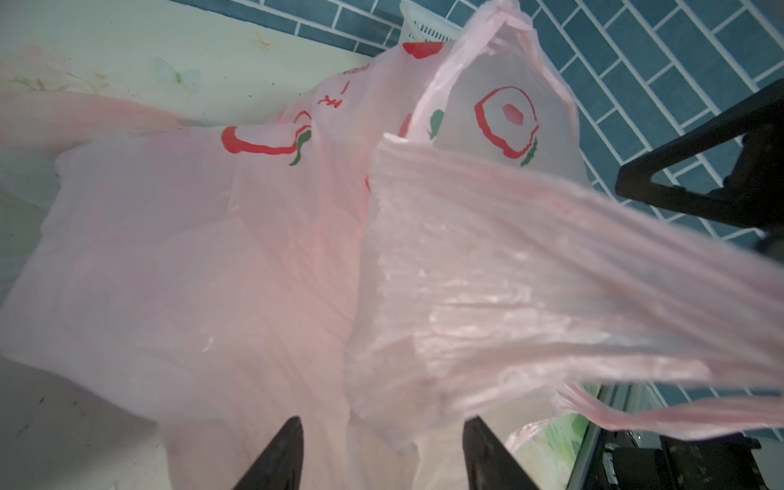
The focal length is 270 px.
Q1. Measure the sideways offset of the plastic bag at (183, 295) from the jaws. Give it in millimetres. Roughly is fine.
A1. About 153 mm left.

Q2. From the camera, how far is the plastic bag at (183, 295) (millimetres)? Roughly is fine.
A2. Approximately 211 mm.

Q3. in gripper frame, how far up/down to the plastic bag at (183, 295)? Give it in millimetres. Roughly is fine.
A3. It's 28 mm down in the gripper's frame.

